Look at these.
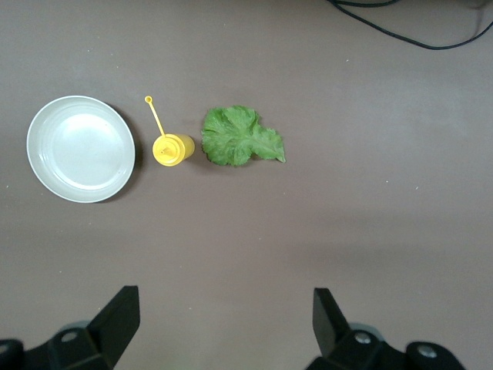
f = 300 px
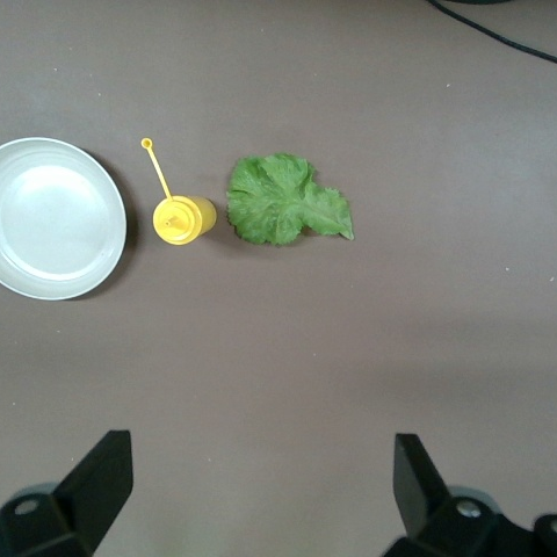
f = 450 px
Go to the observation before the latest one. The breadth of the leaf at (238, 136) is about 14.5 cm.
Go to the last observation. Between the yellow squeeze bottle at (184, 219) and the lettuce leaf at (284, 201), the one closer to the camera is the yellow squeeze bottle.
